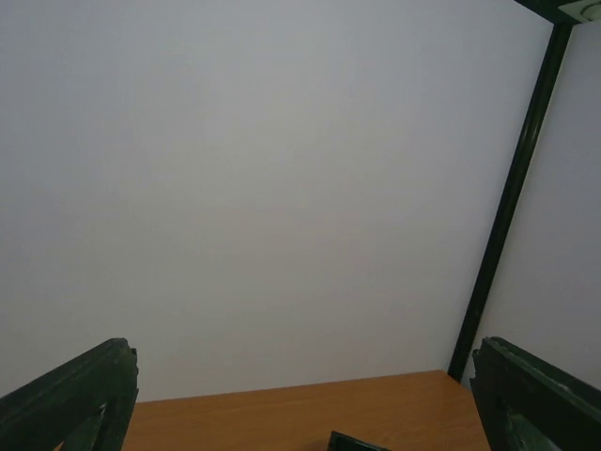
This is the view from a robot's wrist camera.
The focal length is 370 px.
Prompt: I'm wondering how far point (x=463, y=164) is from point (x=216, y=396). In millimeters, please.
Response: 761 mm

Prompt: I'd like to know which is nearer the camera: point (x=463, y=164) or point (x=282, y=43).
Response: point (x=282, y=43)

Prompt: Is point (x=560, y=349) further back in the scene than point (x=201, y=427)? (yes/no)
Response: yes

Prompt: What's the camera depth reading for point (x=205, y=45)? In millimeters, please.
Response: 592 mm

Prompt: Give the depth of point (x=173, y=418) relative to the camera. In millimeters, please.
Response: 680 mm

